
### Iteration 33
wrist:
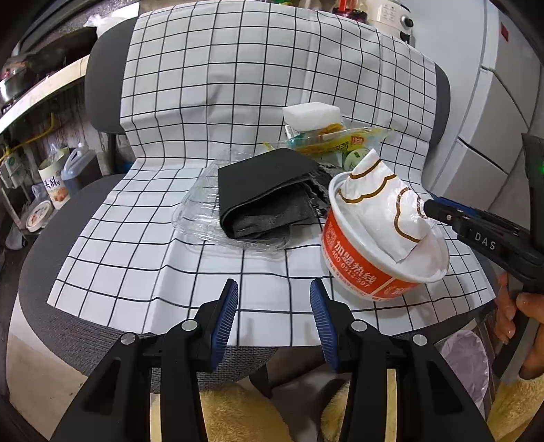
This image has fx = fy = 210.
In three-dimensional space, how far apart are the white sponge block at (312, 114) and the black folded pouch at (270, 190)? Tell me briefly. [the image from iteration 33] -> Roughly 0.154 meters.

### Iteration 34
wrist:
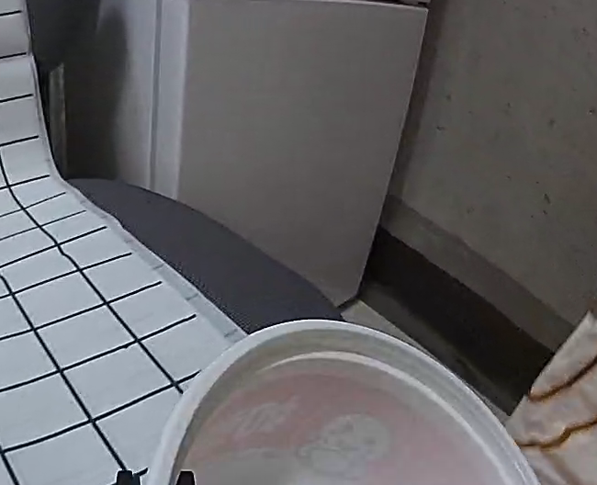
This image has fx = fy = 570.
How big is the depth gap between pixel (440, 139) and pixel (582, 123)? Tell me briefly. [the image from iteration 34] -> That's about 0.186 meters.
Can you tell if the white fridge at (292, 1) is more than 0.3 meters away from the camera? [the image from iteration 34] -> yes
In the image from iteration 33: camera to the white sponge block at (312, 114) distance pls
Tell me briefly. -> Maybe 0.276 meters.
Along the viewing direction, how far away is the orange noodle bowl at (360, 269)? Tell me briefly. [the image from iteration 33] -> Its depth is about 0.159 meters.
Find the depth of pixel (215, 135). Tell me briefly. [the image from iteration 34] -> 0.629 meters.
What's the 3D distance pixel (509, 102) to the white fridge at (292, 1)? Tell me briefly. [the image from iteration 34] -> It's about 0.477 meters.
